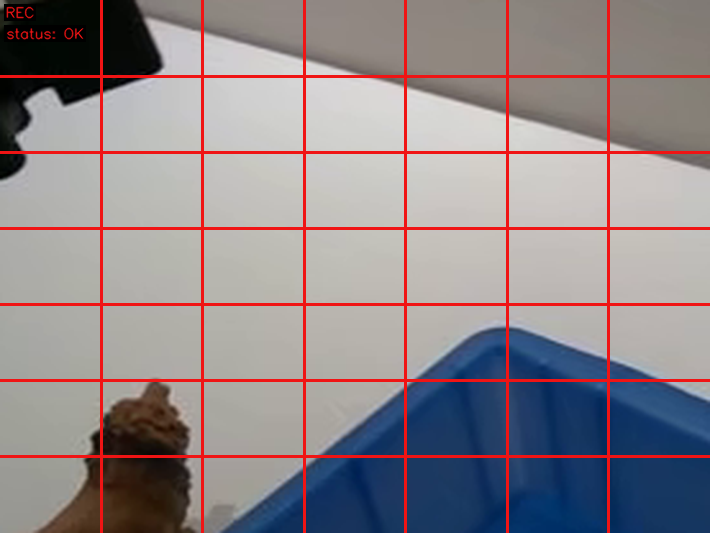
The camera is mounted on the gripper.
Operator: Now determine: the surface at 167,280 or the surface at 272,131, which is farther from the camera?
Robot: Looking at the surface at 167,280 and the surface at 272,131, the one further back is the surface at 272,131.
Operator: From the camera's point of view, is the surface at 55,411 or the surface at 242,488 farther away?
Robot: Depth comparison of the surface at 242,488 and the surface at 55,411: the farther is the surface at 55,411.
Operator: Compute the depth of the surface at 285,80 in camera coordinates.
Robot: The z-distance from the camera to the surface at 285,80 is 72.1 cm.
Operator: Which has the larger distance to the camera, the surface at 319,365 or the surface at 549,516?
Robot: Of the surface at 319,365 and the surface at 549,516, the more remote from the camera is the surface at 319,365.
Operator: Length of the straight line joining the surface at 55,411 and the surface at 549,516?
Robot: distance from the surface at 55,411 to the surface at 549,516 is roughly 24.4 cm
